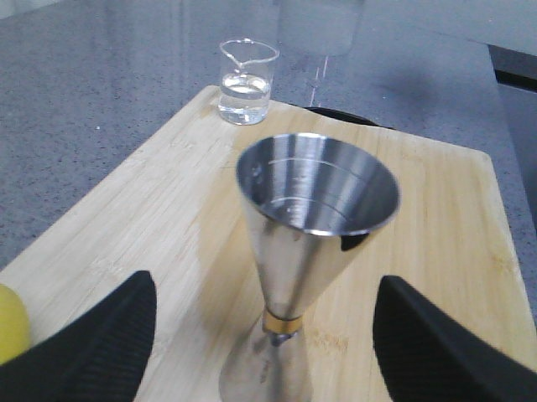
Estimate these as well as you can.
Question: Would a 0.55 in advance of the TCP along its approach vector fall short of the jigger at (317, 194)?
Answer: yes

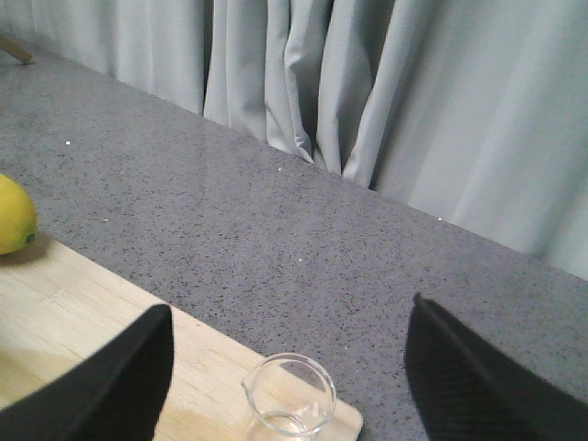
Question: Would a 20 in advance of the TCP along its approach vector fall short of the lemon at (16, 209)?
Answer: no

